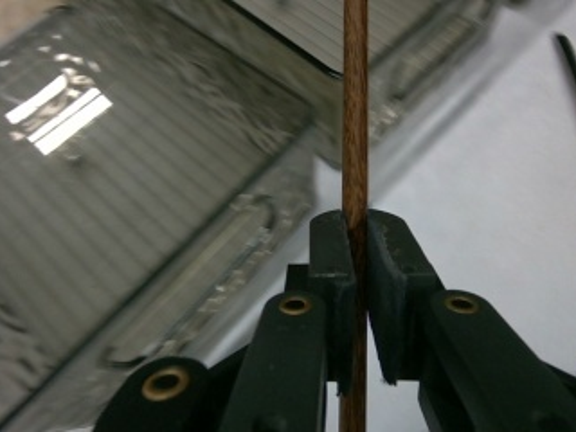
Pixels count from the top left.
- I need to know: is pixel x=60, y=103 nearer the camera than pixel x=432, y=283 is? Write 1 for yes and 0 for no.
- 0
- Does the gap between the lens and pixel x=504, y=83 exceed 0.4 m? Write 1 for yes and 0 for no.
- 0
- Pixel x=141, y=60 or pixel x=162, y=193, which one's closer?
- Pixel x=162, y=193
- Please report the distance between the lens and pixel x=486, y=58.
- 0.244 m
- Kindly provide the distance between pixel x=60, y=103 and pixel x=504, y=83.
- 0.287 m
- What's the distance from my viewpoint to pixel x=51, y=153?
- 0.251 m
